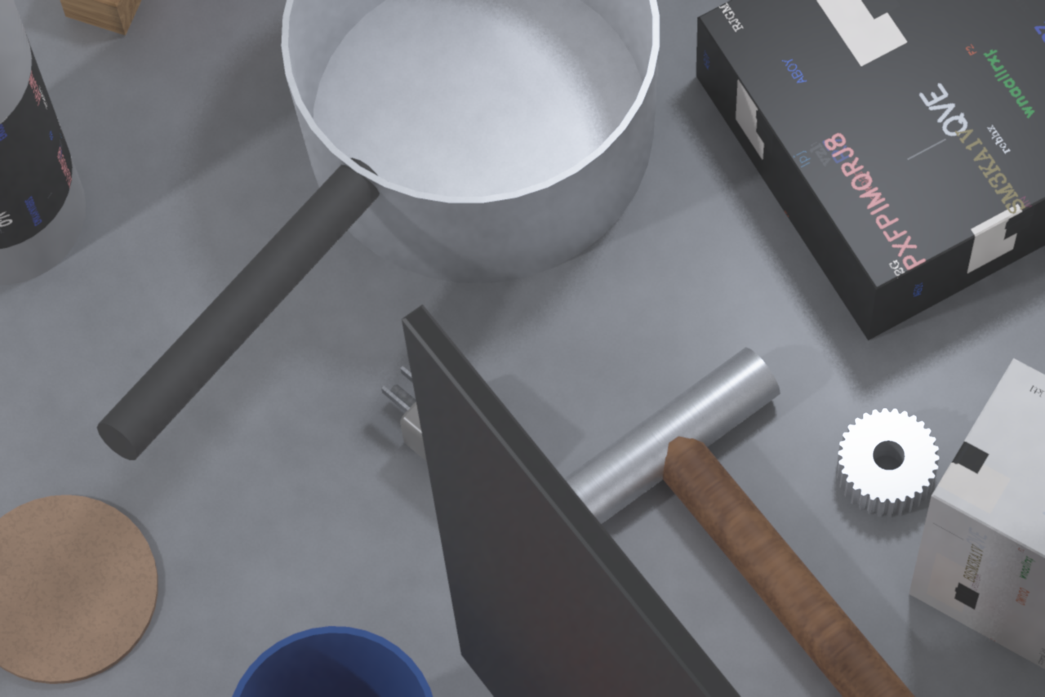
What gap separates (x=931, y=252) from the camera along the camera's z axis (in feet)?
4.913

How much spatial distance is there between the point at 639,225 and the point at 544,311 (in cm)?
6.2

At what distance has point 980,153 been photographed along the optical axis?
1.515m

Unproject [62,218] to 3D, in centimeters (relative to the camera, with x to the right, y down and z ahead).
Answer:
(-21.2, -6.0, 155.2)

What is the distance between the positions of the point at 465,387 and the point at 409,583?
51.2 cm

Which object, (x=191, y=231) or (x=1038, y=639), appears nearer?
(x=1038, y=639)

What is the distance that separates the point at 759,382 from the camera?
4.975ft

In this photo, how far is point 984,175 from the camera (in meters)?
1.511

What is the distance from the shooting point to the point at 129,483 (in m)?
1.535

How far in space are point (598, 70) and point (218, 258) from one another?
0.202 m

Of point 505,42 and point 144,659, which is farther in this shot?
point 505,42

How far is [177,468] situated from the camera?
153.7 centimetres

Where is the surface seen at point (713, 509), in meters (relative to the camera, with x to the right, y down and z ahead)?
(0.085, 0.072, 1.495)

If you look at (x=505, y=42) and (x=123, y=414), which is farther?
(x=505, y=42)

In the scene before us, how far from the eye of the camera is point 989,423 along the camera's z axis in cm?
139.1

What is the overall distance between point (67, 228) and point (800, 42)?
34.9 cm

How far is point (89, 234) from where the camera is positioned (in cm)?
158.3
